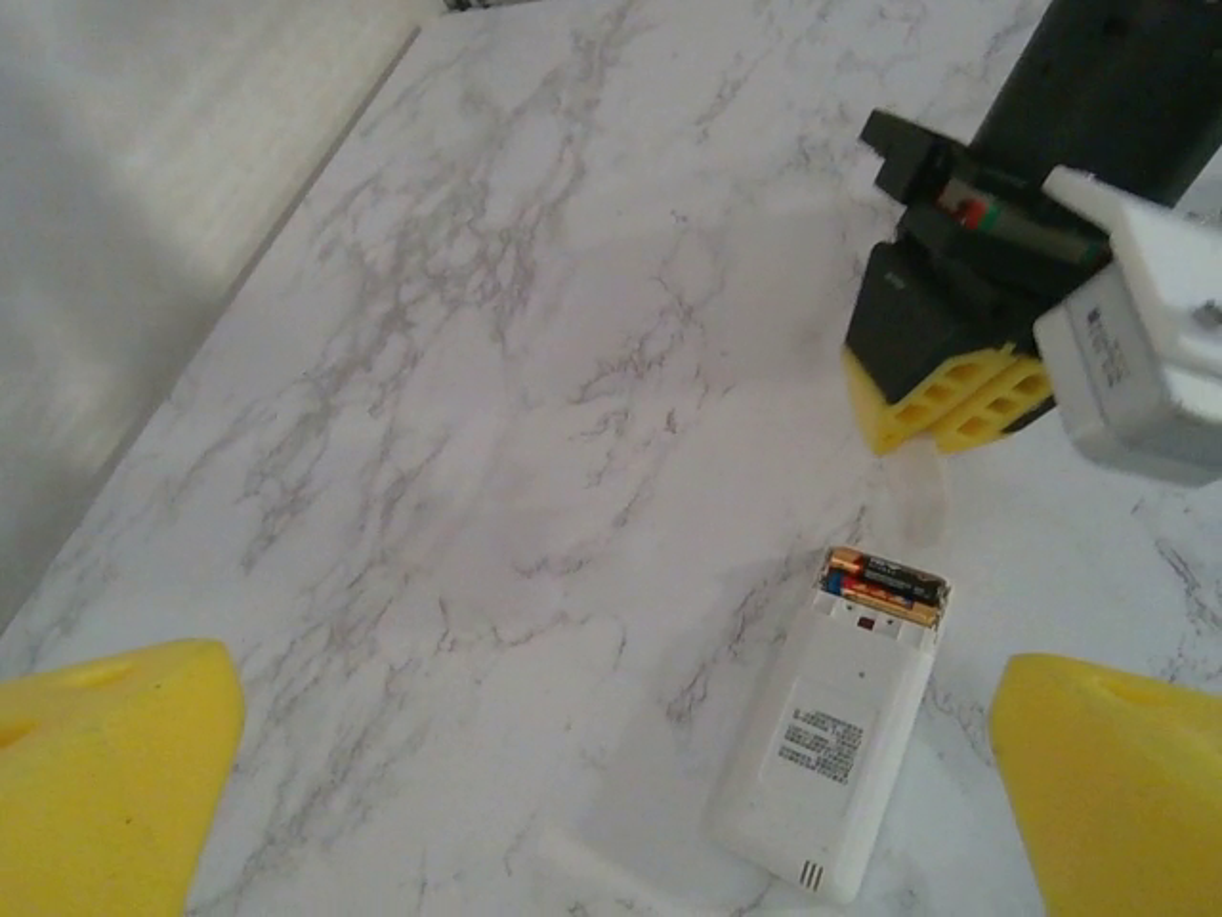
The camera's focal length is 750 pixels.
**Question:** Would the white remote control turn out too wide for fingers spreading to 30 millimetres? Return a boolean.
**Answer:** true

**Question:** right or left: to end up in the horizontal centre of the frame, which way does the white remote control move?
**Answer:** left

